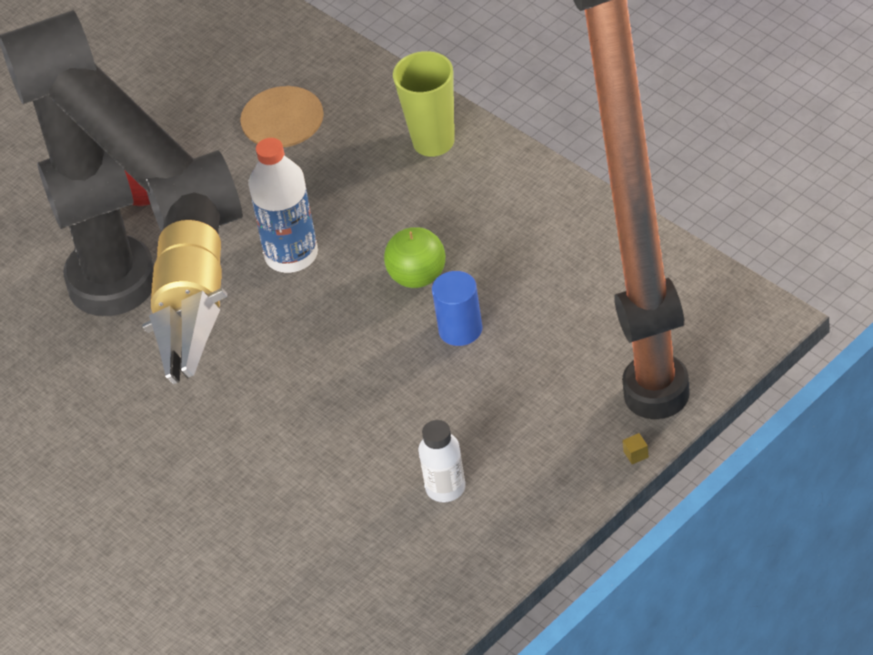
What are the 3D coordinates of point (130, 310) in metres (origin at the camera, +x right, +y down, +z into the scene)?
(-0.351, -0.019, 3.865)

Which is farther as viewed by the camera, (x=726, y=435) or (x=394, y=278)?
(x=726, y=435)

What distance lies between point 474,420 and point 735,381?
29.0 cm

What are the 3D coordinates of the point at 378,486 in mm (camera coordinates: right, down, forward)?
(-63, 172, 3662)

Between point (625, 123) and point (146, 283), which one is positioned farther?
point (146, 283)

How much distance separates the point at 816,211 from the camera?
481.5 centimetres

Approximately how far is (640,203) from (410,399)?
0.41 meters

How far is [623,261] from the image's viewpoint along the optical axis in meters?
3.54

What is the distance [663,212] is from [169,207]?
4.481 ft

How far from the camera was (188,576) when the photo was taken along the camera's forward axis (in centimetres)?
360.9

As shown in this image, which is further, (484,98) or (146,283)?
(484,98)

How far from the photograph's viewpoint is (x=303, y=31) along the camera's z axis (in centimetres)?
414.4

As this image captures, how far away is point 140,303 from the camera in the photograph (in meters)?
3.87

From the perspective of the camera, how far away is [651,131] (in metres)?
4.95

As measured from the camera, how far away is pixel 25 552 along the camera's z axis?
11.990 ft

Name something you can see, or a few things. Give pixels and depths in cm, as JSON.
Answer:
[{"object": "block", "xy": [635, 448], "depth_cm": 363.2}, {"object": "coaster", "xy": [282, 115], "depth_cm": 404.6}]

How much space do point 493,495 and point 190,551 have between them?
0.33m

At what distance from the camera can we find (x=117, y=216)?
3.80 metres
